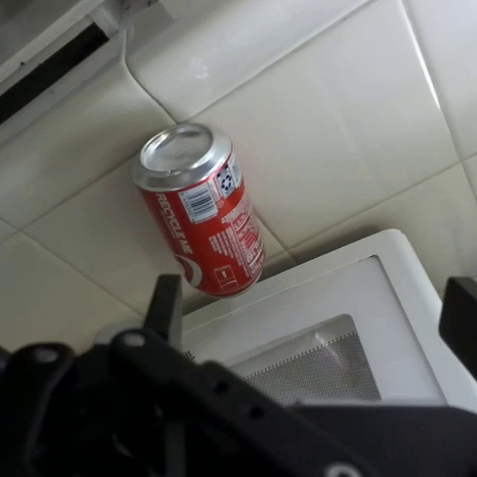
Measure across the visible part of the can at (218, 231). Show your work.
True span ≈ 12.3 cm
Endpoints: (165, 128), (248, 289)
Apparent span = √((248 − 165)² + (289 − 128)²) = 181 px
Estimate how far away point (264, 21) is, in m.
0.28
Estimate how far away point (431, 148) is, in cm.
35.9
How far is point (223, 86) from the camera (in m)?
0.30
